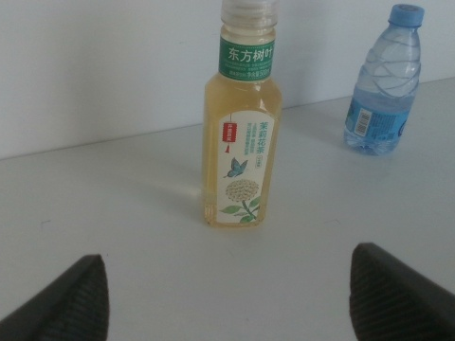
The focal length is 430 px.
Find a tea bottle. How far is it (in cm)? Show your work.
Pixel: (241, 123)
Opposite edges: (203, 112), (279, 114)
Size in the image = √((279 − 203)² + (114 − 112)²) = 76 px
Actual size ≈ 5.8 cm
Depth = focal length × actual size / size in the image = 430 × 5.8 / 76 = 32.8 cm
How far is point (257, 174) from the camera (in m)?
0.35
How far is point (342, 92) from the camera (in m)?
0.62
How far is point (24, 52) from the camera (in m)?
0.42
